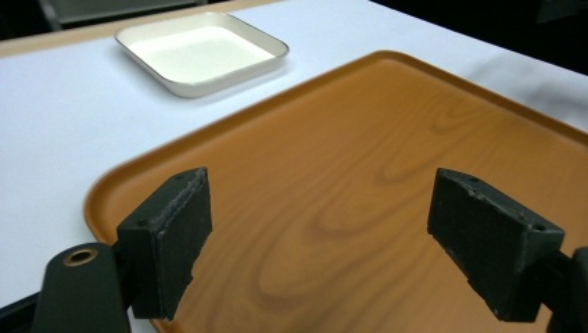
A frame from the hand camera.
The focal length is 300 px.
Checking: how far is the dish located at (201, 52) from my camera right now, in centimetres? Answer in JSON.
Answer:
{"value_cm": 35.8}
Between the tray located at (388, 174) and the dish located at (201, 52), how far is it, in centimetres? Answer in JSON.
Answer:
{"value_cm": 26.3}
Compare the depth of the tray located at (388, 174) and the surface at (219, 236). Which is farther? Answer in JSON.
Answer:
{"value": "tray located at (388, 174)"}
The surface at (347, 139): how much farther than the surface at (505, 289), in centimetres? Answer in JSON.
Answer:
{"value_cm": 19.5}
